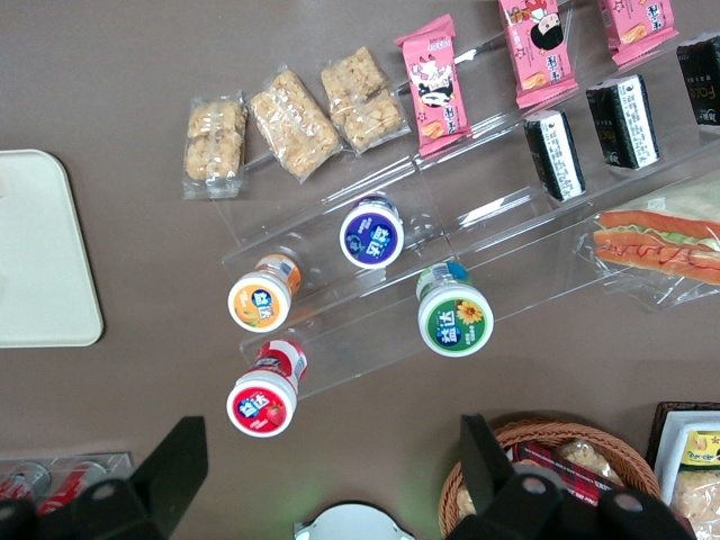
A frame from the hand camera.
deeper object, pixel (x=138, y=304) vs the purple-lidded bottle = Pixel (x=138, y=304).
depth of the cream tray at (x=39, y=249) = 57.3 centimeters.
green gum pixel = (x=456, y=318)
